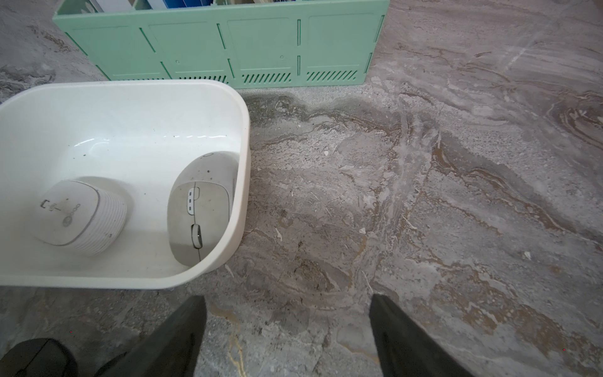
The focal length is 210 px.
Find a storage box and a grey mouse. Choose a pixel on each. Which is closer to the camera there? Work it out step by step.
Storage box: pixel (290, 43), depth ≈ 22.6 cm
Grey mouse: pixel (199, 203), depth ≈ 18.0 cm
Compare the depths: 18.0 < 22.6
Closer: grey mouse
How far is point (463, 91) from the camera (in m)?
0.26
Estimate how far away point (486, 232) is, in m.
0.20
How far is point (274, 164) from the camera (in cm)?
23.5
